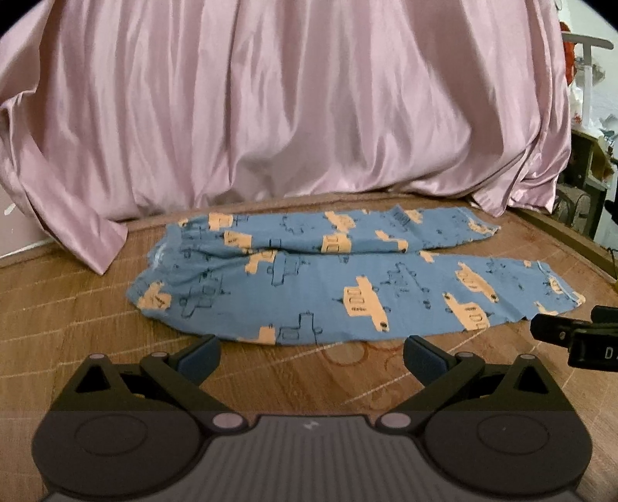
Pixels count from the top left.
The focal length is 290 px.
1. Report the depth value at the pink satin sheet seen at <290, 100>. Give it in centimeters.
46.3
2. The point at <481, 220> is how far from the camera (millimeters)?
587
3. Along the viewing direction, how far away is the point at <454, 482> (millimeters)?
36
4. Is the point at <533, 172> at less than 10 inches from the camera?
no
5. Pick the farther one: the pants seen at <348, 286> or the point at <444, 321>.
pants seen at <348, 286>
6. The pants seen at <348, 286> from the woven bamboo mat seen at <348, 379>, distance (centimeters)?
13.7
